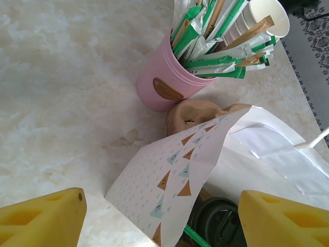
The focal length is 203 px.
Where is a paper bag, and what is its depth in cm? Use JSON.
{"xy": [174, 179], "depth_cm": 14.2}
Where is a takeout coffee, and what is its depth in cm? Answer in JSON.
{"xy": [218, 221], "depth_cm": 27.3}
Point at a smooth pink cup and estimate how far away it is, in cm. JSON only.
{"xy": [164, 87], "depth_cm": 32.9}
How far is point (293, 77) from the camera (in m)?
0.64
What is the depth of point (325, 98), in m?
0.66
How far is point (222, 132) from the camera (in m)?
0.14
